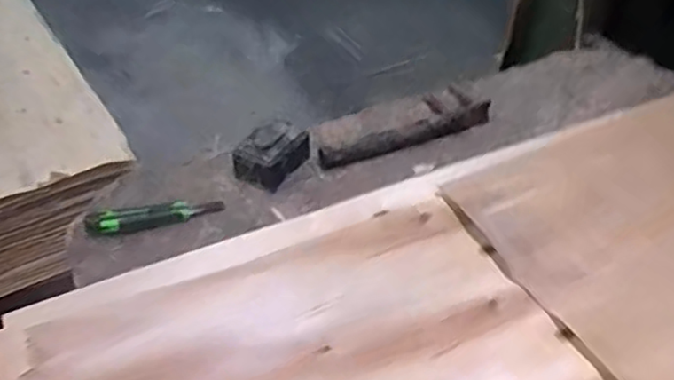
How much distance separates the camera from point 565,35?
1.429 metres

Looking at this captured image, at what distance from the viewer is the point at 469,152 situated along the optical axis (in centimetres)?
109.5

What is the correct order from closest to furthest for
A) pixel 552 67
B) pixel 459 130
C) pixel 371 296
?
pixel 371 296 → pixel 459 130 → pixel 552 67

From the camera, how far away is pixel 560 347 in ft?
2.628

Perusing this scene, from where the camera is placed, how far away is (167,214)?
3.177 feet

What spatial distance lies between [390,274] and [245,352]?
210mm

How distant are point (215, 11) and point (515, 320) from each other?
2169 millimetres

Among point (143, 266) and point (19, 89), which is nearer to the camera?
point (143, 266)

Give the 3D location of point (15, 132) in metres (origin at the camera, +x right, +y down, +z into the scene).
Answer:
(-0.744, -0.132, 1.572)

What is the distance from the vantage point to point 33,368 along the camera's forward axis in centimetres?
70.8

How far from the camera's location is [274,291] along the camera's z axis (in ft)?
2.665

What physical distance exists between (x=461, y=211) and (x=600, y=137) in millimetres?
274

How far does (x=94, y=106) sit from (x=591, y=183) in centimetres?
122.2

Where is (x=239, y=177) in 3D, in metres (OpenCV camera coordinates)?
(-0.147, -0.019, 1.021)

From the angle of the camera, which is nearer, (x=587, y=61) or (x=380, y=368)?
(x=380, y=368)

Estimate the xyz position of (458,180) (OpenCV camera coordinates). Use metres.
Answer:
(0.177, -0.013, 0.984)

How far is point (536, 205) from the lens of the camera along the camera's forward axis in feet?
3.078

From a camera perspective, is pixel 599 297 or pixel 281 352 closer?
pixel 281 352

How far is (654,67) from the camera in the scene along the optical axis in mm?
1278

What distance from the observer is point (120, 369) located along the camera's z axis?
28.37 inches

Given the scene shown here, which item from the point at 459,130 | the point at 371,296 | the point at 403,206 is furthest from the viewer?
the point at 459,130

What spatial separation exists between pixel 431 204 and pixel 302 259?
0.210 m

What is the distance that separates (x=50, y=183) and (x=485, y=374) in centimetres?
106.3
